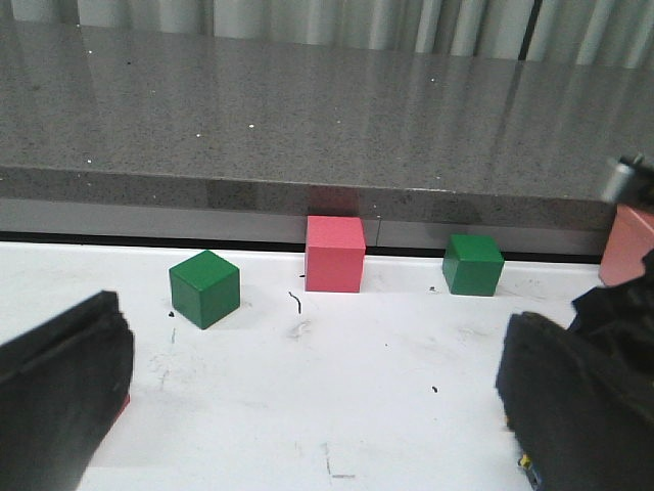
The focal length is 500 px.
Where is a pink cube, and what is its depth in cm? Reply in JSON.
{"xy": [334, 251], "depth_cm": 50.9}
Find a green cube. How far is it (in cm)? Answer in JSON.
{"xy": [205, 281], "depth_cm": 46.6}
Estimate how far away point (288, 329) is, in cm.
48.9
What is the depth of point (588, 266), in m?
0.617
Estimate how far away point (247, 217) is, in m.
0.574
